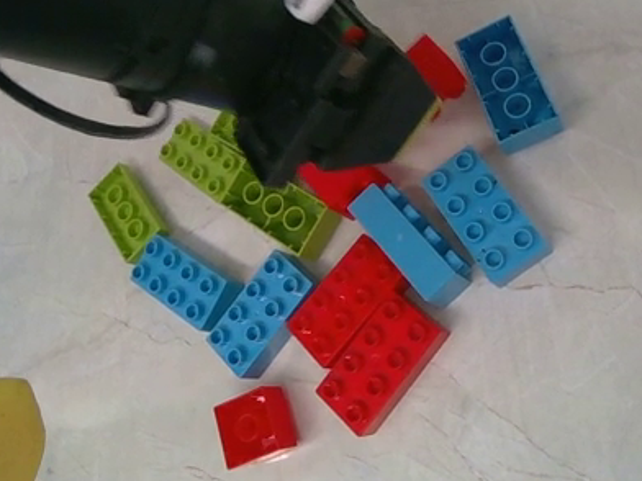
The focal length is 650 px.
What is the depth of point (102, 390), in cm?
39.2
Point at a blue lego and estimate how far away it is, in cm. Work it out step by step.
Position in the image: (433, 269)
Opposite edges: (362, 193), (460, 295)
Size in the image = √((460 - 362)² + (295 - 193)²) = 141 px
Physical size ≈ 6.9 cm
Depth = focal length · physical size / size in the image = 650 · 6.9 / 141 = 31.8 cm
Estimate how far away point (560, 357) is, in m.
0.293
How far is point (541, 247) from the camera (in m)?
0.293
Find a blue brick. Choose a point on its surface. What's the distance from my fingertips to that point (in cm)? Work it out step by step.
Where the fingertips would meet: at (358, 408), depth ≈ 9.3 cm
Blue brick: at (251, 334), depth ≈ 33.9 cm
Forward = object depth - fingertip depth = 33.9 - 9.3 = 24.6 cm
Right of the fingertips ≈ -5.2 cm
Down from the fingertips ≈ 5.4 cm
Straight-line distance = √(forward² + right² + down²) = √(24.6² + (-5.2)² + 5.4²) = 25.7 cm
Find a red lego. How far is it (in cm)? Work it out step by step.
Position in the image: (328, 319)
Opposite edges: (302, 344), (388, 258)
Size in the image = √((388 - 302)² + (344 - 258)²) = 122 px
Physical size ≈ 6.2 cm
Depth = focal length · physical size / size in the image = 650 · 6.2 / 122 = 33.0 cm
